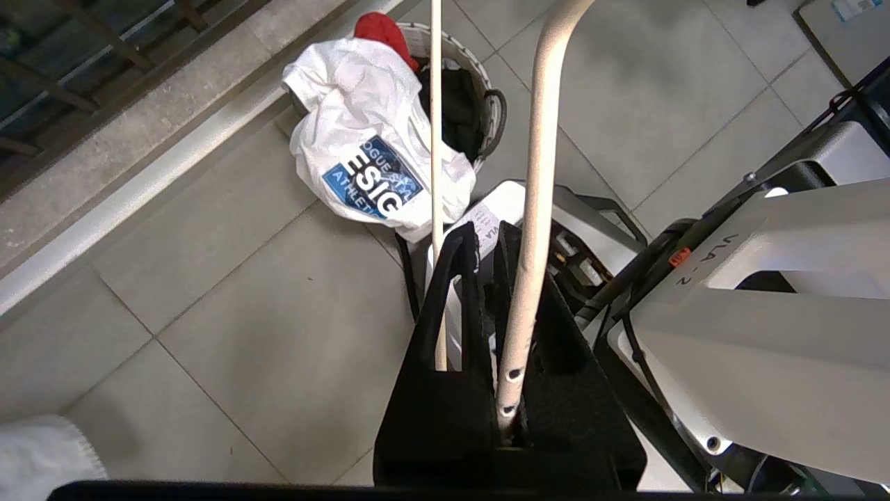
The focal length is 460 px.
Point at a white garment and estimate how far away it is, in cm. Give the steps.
Pixel: (359, 138)
Opposite edges: (350, 39), (368, 221)
Size in pixels = sqrt((368 - 350)**2 + (221 - 39)**2) = 183 px
True size ~ 34.1 cm
Depth = focal length * true size / size in pixels = 460 * 34.1 / 183 = 85.7 cm
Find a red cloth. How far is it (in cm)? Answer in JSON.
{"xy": [375, 26], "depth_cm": 86.1}
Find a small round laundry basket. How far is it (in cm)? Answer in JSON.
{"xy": [418, 35], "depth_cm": 92.7}
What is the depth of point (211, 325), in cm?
118.6
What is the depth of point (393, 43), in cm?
87.8
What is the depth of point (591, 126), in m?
1.305
